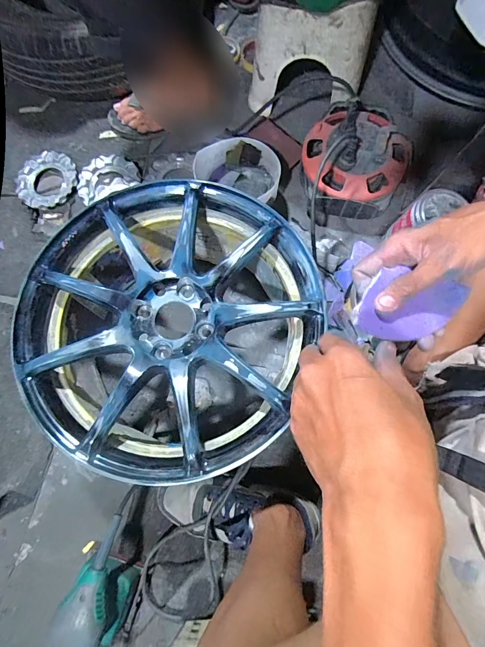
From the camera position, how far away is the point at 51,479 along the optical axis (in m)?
0.64

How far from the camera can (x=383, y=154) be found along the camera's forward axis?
670 millimetres

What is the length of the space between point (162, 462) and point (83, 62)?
77.2 cm

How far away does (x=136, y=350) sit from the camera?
1.613ft

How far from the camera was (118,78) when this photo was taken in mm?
733

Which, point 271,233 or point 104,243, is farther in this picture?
point 104,243

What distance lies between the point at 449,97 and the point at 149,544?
110.9 centimetres

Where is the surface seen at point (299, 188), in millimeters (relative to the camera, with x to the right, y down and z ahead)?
(124, -293, 761)

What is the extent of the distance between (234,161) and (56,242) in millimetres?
391

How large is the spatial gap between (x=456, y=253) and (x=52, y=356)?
481 mm

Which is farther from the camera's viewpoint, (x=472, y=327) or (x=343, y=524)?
(x=472, y=327)

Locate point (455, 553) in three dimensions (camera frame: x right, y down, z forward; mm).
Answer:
(189, 205, 311)

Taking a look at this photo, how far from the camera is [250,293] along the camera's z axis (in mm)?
710

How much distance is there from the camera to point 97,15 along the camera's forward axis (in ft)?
1.75

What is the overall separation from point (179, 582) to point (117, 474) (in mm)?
294

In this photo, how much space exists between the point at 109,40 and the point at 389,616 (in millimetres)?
778

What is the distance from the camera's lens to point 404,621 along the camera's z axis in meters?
0.14

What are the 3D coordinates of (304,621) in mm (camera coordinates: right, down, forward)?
(55, 266, 313)

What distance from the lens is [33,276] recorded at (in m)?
0.51

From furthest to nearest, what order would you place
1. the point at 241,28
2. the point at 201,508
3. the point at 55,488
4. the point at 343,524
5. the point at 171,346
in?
the point at 241,28 → the point at 55,488 → the point at 201,508 → the point at 171,346 → the point at 343,524

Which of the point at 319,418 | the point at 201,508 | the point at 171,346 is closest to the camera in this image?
the point at 319,418

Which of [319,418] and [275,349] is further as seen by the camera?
[275,349]

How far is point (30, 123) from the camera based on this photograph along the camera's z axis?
31.52 inches
